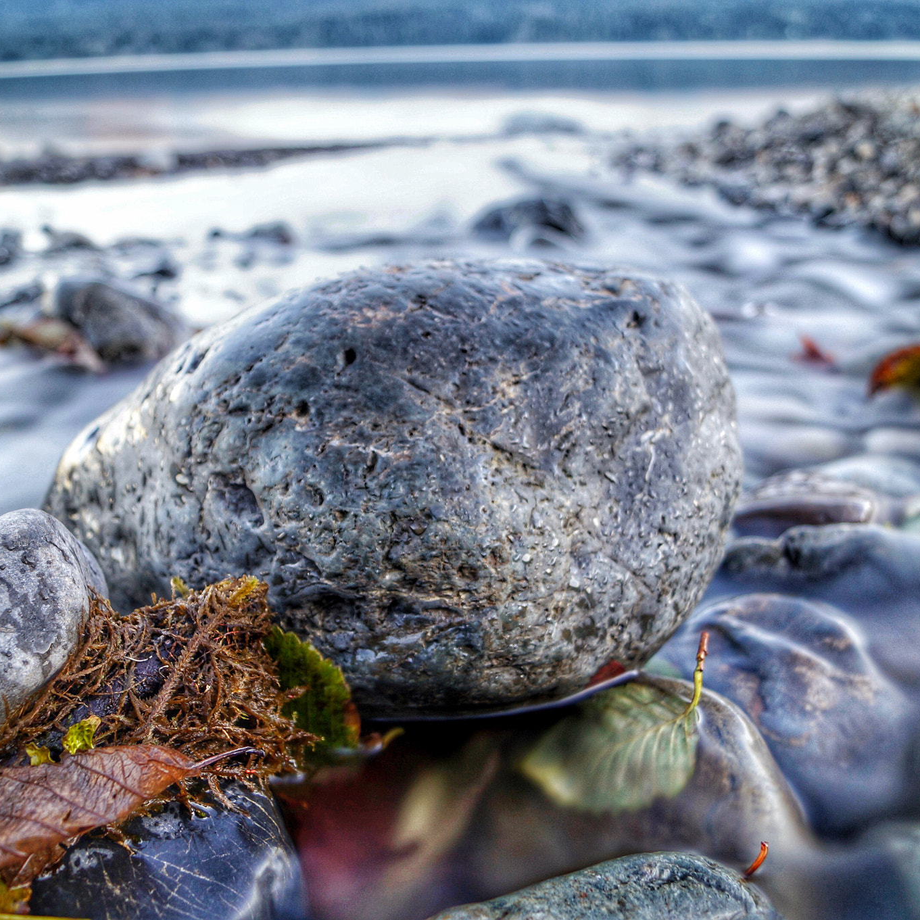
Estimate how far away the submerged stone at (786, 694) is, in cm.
33.6
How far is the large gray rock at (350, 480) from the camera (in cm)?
29.7
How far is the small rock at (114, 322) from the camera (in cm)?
64.6
